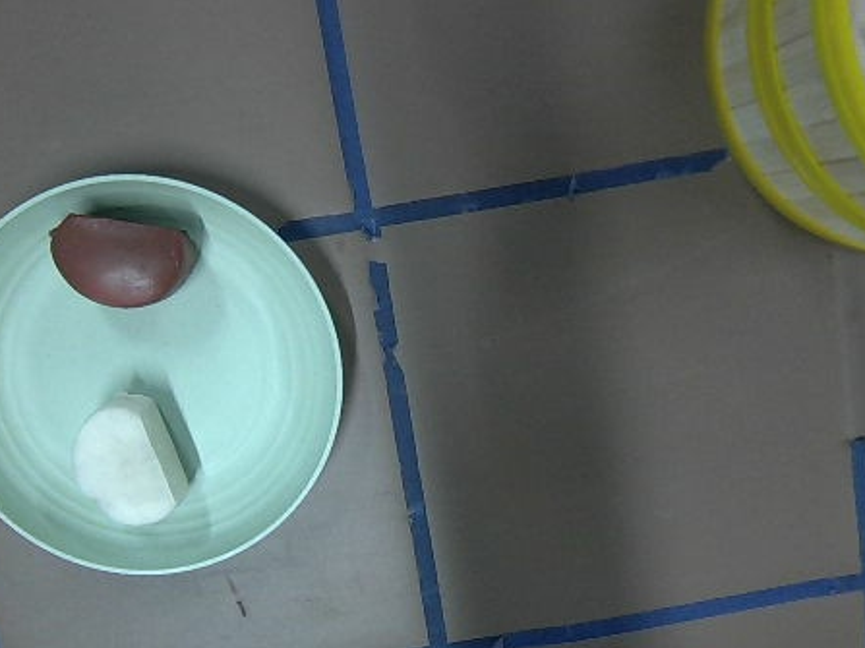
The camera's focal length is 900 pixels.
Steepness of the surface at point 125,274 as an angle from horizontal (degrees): 7
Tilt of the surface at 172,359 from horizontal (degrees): 0
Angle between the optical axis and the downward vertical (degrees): 6
